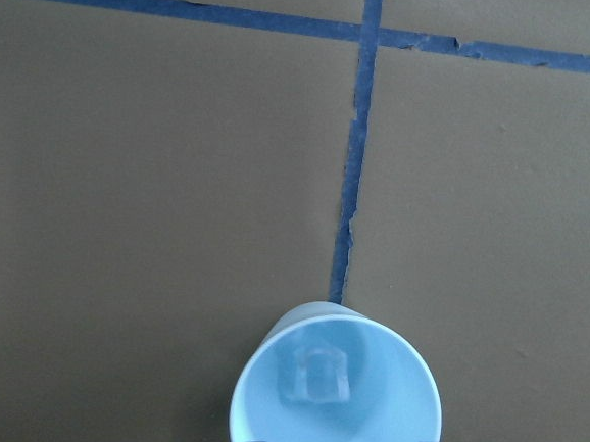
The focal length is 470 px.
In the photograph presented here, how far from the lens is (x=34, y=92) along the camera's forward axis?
252 millimetres

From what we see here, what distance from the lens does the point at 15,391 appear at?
0.25m

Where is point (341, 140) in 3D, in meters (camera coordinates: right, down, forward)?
(0.025, -0.044, 0.256)

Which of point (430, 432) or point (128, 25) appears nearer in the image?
point (430, 432)

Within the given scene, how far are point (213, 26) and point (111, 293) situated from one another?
15.4 centimetres

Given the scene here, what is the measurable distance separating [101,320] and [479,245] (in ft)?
0.68

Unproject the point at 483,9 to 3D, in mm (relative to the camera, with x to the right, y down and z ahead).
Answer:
(104, -117, 257)

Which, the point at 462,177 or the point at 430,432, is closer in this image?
the point at 430,432

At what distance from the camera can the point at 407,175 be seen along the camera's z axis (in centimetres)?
25.7

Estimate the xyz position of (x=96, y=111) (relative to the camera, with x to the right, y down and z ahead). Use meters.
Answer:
(-0.106, -0.058, 0.253)

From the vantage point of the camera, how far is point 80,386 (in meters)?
0.26

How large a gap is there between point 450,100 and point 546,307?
12.6cm

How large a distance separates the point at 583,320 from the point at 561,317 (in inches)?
0.49

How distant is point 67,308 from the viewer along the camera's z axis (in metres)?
0.25

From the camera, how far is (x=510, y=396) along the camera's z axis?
26.1 cm

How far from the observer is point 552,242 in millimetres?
260

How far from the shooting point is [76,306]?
0.25 m

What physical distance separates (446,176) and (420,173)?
0.049 feet

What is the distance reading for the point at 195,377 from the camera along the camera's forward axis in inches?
10.09

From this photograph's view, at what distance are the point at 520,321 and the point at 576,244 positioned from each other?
5.3cm

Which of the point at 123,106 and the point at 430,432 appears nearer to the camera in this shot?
the point at 430,432
